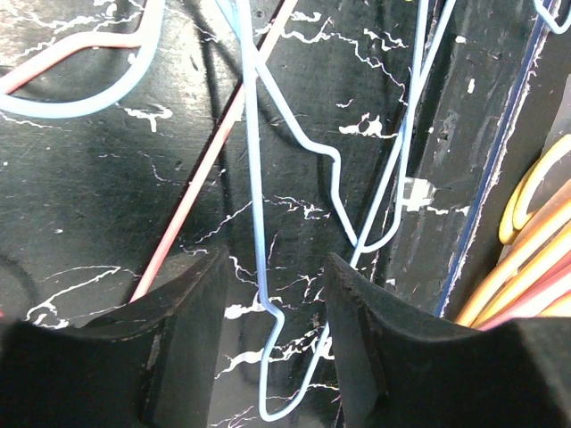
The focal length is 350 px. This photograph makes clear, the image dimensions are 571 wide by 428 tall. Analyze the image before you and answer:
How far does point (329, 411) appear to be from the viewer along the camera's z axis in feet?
0.809

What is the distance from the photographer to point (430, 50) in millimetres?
179

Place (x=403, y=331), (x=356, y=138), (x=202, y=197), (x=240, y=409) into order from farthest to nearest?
(x=240, y=409), (x=356, y=138), (x=202, y=197), (x=403, y=331)

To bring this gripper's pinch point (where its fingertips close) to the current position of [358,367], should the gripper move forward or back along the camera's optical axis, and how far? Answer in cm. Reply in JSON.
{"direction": "back", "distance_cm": 6.3}

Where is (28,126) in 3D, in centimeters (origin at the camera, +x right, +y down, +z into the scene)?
(-8.3, -3.0, 11.4)

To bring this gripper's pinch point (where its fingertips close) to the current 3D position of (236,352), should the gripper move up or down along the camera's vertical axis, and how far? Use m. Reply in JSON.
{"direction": "down", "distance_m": 0.055}

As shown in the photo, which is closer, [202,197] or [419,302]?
[202,197]

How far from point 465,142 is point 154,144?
0.611ft

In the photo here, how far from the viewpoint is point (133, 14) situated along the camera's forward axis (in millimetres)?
116

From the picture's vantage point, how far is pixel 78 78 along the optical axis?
11.6 cm

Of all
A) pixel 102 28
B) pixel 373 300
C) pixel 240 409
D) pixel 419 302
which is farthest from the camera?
pixel 419 302

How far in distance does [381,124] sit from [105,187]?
13.3 centimetres

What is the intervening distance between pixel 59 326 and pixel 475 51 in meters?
0.250

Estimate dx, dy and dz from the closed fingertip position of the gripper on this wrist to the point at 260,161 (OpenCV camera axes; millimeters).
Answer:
(-6, -43, 7)

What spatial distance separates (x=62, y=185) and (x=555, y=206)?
1.014 ft

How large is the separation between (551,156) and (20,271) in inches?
12.63

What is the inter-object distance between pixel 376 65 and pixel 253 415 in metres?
0.208

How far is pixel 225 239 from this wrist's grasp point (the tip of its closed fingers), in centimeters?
2.7

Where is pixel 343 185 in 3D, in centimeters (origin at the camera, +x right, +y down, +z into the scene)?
(3.4, -1.6, 18.2)

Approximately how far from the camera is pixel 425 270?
24.5cm

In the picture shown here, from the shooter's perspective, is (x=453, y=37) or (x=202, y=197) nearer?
(x=202, y=197)

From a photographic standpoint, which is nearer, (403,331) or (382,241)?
(403,331)

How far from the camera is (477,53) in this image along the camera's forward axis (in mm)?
197

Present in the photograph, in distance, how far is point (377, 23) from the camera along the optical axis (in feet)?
0.522

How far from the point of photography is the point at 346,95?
0.540 feet

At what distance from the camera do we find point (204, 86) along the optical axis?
0.135m

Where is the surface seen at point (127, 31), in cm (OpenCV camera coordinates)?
(-5.2, -6.3, 11.7)
